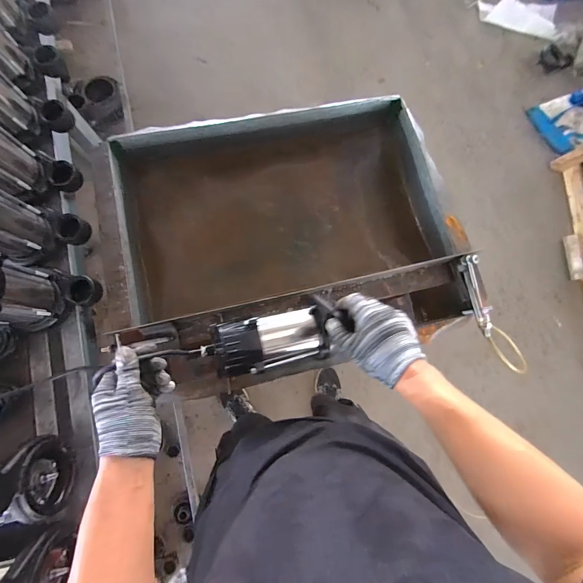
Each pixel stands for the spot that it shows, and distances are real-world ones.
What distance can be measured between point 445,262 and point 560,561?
486 mm

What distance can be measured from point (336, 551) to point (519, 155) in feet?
6.465

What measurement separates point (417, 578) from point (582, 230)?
1.926 meters

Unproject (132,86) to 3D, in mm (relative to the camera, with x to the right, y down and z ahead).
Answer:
(-751, -969, 1438)

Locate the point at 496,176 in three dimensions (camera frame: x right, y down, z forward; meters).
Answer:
(1.035, -0.577, 1.536)

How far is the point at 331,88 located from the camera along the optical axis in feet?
5.184

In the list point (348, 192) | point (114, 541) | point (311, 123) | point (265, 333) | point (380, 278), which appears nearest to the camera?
point (114, 541)

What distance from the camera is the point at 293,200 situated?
32.83 inches

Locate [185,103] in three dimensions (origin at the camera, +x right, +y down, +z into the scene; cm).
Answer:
(-53.8, -95.5, 155.1)

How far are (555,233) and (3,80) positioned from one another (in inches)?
81.68

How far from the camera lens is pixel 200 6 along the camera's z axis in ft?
5.314

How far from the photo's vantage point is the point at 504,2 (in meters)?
1.545

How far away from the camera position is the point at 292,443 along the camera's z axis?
415 millimetres

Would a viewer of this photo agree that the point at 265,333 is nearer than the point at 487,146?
Yes

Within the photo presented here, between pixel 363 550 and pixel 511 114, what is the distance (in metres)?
2.075

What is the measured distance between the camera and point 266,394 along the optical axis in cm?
127.7

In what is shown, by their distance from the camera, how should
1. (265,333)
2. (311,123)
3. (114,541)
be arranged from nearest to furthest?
(114,541)
(265,333)
(311,123)

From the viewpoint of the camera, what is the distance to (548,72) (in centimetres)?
165.6

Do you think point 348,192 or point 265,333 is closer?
point 265,333

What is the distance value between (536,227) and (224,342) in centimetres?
173.0

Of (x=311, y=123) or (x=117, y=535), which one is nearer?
(x=117, y=535)

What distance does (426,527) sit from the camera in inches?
10.02

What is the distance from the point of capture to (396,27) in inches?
58.62
